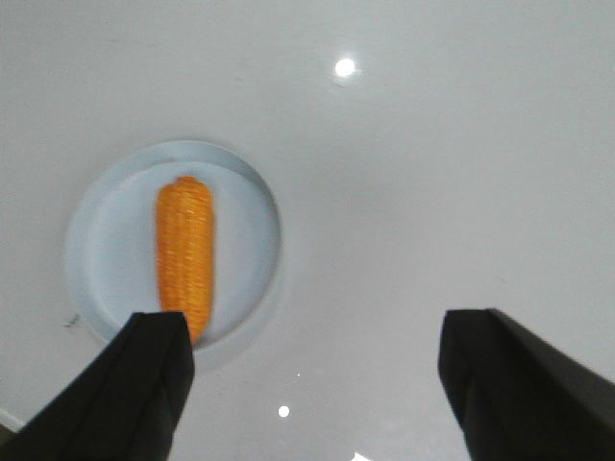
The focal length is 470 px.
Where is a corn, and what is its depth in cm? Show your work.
Pixel: (184, 206)
Endpoints: (156, 260), (212, 259)
Apparent size = sqrt((212 - 156)^2 + (260 - 259)^2) = 56 px
True size: about 4.3 cm
Distance from the camera = focal length * true size / apparent size = 470 * 4.3 / 56 = 36.1 cm
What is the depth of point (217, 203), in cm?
41.4
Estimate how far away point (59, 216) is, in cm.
42.2
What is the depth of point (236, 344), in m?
0.391
